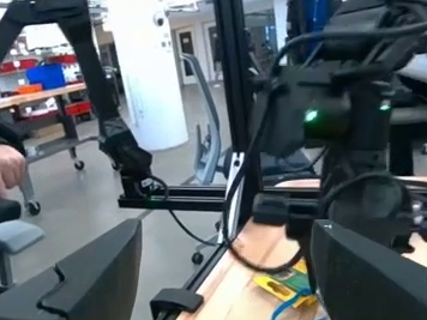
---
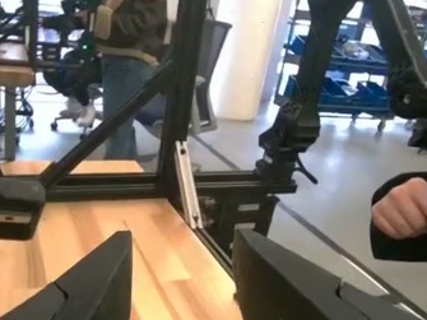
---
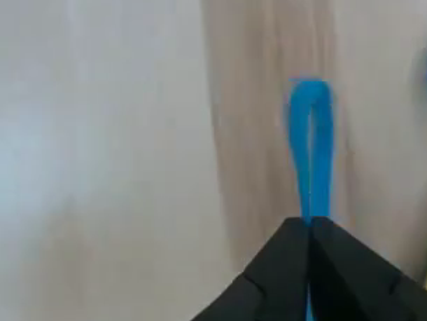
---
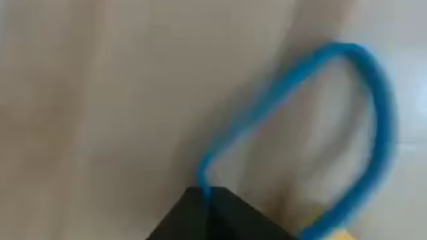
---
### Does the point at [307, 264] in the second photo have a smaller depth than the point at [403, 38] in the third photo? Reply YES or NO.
YES

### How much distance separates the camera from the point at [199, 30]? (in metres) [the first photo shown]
4.83

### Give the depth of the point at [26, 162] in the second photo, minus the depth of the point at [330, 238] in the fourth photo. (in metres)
0.65

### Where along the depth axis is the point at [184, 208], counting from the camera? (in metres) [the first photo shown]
0.73

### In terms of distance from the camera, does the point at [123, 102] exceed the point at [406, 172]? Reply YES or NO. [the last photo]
NO

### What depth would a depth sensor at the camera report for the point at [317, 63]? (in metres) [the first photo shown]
0.35

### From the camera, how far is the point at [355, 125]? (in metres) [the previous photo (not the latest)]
0.15

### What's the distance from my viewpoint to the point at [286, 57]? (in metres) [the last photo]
0.10

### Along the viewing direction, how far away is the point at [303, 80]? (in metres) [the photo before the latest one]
0.15

